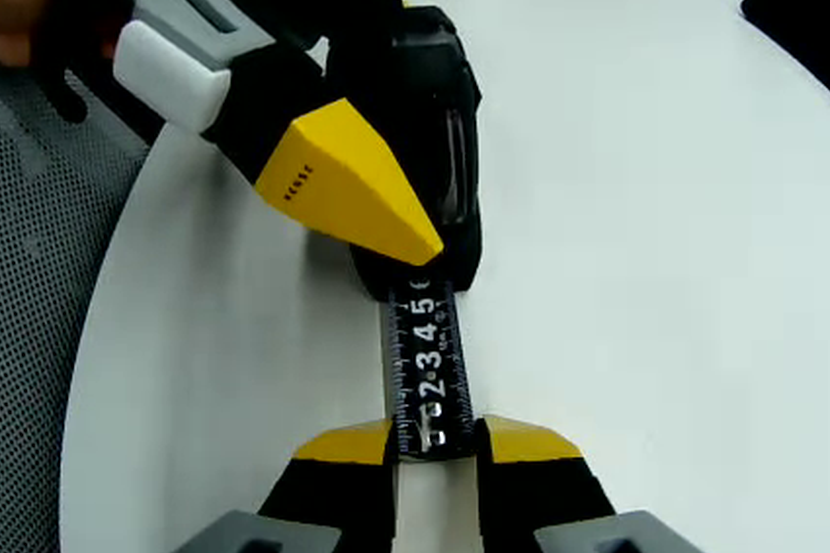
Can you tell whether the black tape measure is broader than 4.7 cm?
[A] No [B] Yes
[A]
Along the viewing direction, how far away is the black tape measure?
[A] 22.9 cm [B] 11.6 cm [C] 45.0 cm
[B]
